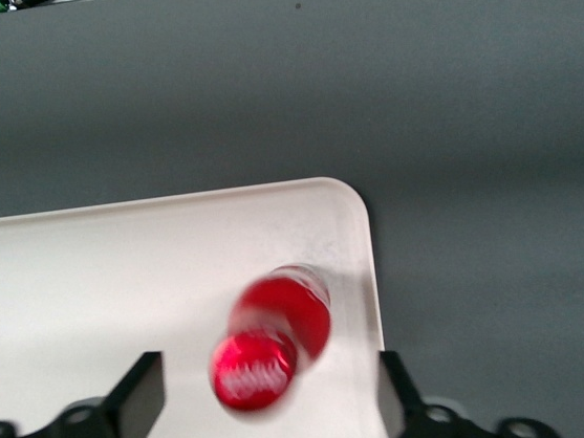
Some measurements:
[INFO] foreground pick, the coke bottle @ column 283, row 310 vs the tray @ column 109, row 278: the coke bottle
[INFO] the point at column 38, row 132 z-depth: 12.8 inches
[INFO] the point at column 33, row 256 observed depth: 12.4 inches
[INFO] the point at column 228, row 341/the point at column 69, row 349 farther from lens: the point at column 69, row 349
[INFO] range the point at column 277, row 228 to the coke bottle @ column 283, row 310: 5.0 inches
[INFO] line length the tray @ column 109, row 278 to the point at column 69, row 349: 2.5 inches
[INFO] the point at column 417, row 365 camera distance: 11.7 inches
